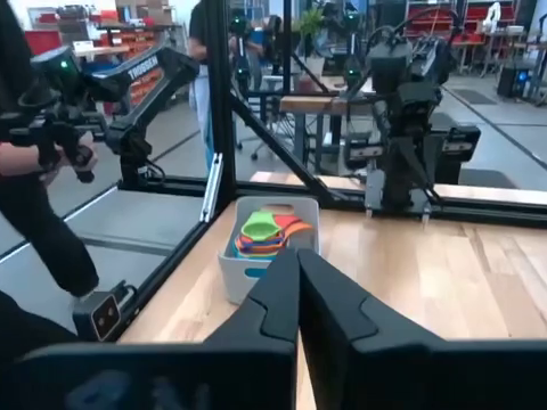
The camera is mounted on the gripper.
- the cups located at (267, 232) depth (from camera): 0.529 meters.
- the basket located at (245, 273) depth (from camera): 0.472 meters.
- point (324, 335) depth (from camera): 0.081 meters.
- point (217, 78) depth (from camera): 0.697 meters.
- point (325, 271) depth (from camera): 0.089 meters.
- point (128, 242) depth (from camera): 2.058 meters.
